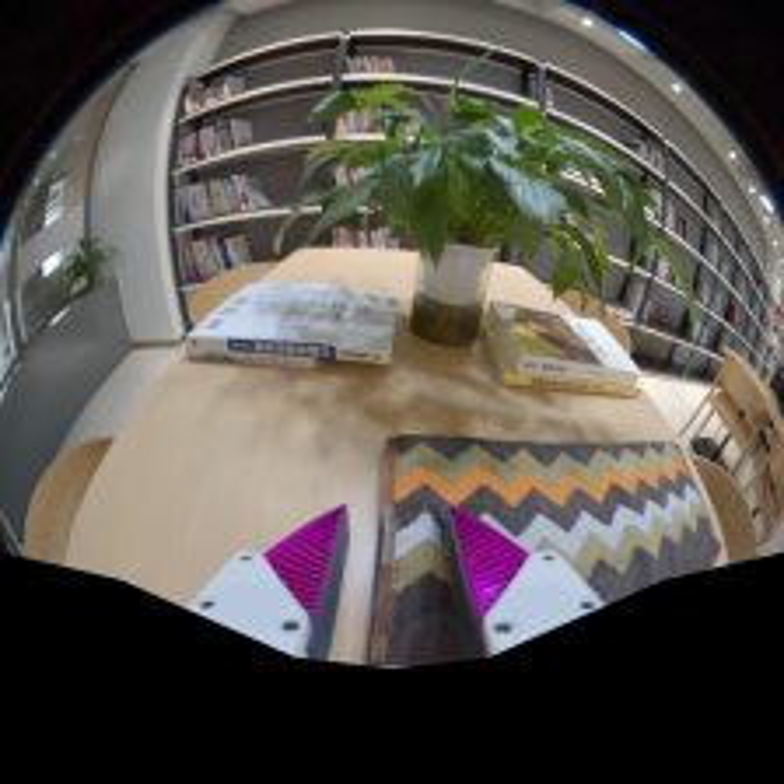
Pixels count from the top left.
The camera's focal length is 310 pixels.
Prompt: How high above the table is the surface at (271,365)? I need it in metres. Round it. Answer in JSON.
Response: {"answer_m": 0.00}

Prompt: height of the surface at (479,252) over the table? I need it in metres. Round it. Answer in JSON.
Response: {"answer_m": 0.13}

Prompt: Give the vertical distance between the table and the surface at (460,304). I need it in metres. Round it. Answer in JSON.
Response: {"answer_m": 0.06}

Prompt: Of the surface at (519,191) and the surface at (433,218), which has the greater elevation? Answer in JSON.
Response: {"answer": "surface at (519,191)"}

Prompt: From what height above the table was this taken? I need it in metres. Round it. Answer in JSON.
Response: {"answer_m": 0.19}

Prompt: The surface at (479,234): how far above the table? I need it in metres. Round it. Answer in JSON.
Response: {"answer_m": 0.15}

